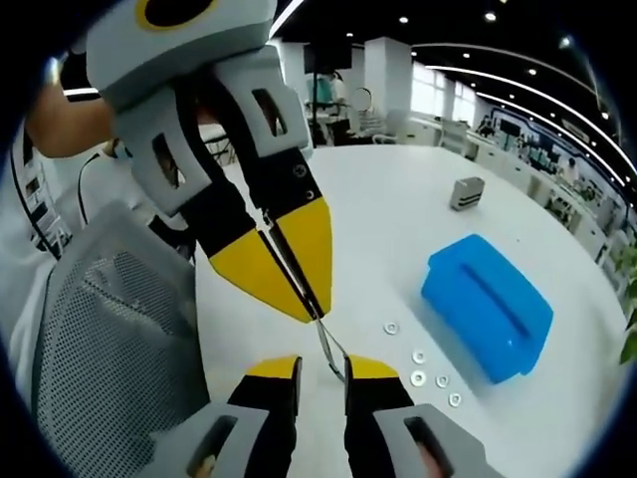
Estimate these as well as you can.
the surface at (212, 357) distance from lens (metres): 0.172
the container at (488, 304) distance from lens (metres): 0.207
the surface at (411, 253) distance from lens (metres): 0.284
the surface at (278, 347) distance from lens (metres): 0.186
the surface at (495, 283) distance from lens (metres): 0.214
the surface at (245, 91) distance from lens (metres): 0.060
